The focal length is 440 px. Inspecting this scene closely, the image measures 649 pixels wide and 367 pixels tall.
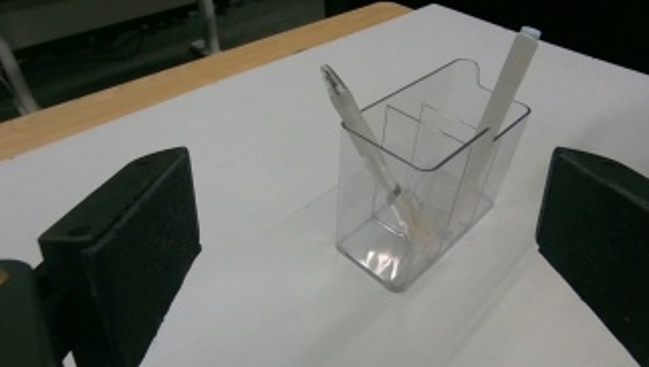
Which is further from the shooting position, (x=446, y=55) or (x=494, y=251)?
(x=446, y=55)

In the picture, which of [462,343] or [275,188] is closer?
[462,343]

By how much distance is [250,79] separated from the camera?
0.49 metres

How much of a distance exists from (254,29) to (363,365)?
227.6 cm

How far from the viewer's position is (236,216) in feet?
1.09

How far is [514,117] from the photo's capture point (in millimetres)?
297

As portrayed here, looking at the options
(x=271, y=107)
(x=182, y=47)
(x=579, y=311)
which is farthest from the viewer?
(x=182, y=47)

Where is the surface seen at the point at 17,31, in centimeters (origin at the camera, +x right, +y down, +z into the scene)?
(-102.0, -50.5, 148.2)

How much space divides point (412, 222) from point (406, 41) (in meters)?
0.41

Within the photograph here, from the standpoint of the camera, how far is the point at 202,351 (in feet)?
0.82

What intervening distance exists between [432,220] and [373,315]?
7.0 centimetres

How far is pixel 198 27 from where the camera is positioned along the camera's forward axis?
7.569 ft

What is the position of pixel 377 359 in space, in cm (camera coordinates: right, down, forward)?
(3.1, 10.1, 24.7)

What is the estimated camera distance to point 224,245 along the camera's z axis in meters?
0.31

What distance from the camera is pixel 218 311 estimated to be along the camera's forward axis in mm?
269

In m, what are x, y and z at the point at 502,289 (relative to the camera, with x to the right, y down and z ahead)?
(0.119, 0.070, 0.285)

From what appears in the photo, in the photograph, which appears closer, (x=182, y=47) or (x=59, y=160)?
(x=59, y=160)

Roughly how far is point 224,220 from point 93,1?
5.349 feet

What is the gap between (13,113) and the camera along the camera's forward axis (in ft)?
5.40

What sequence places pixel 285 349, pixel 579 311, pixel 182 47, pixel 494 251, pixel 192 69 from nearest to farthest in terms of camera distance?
1. pixel 285 349
2. pixel 579 311
3. pixel 494 251
4. pixel 192 69
5. pixel 182 47

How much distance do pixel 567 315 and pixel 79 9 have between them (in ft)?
5.92

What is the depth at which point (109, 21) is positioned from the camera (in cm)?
168.3

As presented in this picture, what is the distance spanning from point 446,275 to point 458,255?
0.02m
